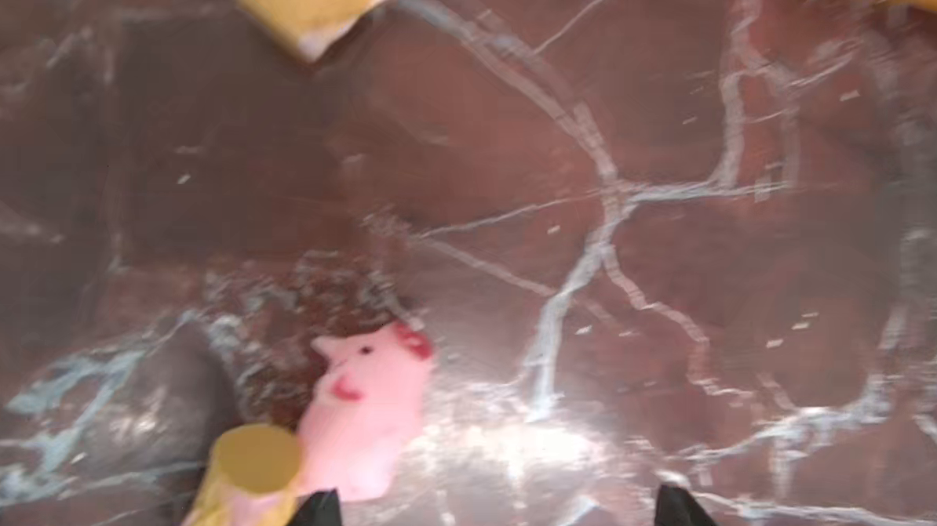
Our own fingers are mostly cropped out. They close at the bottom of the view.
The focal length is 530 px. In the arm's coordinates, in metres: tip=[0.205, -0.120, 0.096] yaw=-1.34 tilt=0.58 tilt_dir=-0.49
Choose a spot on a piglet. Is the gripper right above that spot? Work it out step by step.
Piglet: pixel (359, 425)
Spot straight below the gripper: (420, 402)
Offset right in the picture ≈ -0.017 m
Offset up in the picture ≈ -0.002 m
Picture right, in the arm's axes = (cos(yaw), sin(yaw)) = (cos(-1.34), sin(-1.34)) = (0.229, -0.973)
Picture up, in the arm's axes = (-sin(yaw), cos(yaw)) = (0.973, 0.229)
Move = offset right × picture right + offset up × picture up = -0.017 × (0.229, -0.973) + (-0.002) × (0.973, 0.229) = (-0.006, 0.016) m
Target = tip + move = (0.205, -0.120) + (-0.006, 0.016) = (0.199, -0.104) m
Length of the move = √((-0.006)² + 0.016²) = 0.017 m
Lined up (within 0.02 m)? 0.017 < 0.02, so yes
